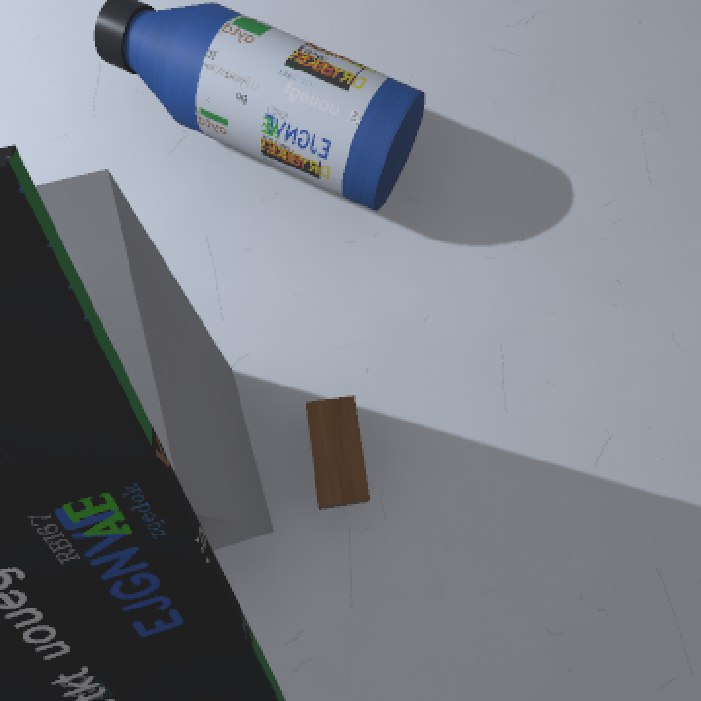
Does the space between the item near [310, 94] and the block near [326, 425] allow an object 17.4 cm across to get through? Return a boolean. false
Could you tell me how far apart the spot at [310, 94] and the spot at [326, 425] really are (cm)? approximately 13.1 cm
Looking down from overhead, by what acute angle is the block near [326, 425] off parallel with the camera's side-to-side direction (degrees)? approximately 82°
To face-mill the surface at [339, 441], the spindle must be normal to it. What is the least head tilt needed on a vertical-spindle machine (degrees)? approximately 0°
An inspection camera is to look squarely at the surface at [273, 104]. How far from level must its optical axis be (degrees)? approximately 53°
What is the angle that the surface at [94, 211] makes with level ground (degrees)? approximately 0°
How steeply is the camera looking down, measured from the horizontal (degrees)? approximately 73°
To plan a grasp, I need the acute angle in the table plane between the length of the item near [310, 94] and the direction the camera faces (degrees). approximately 67°
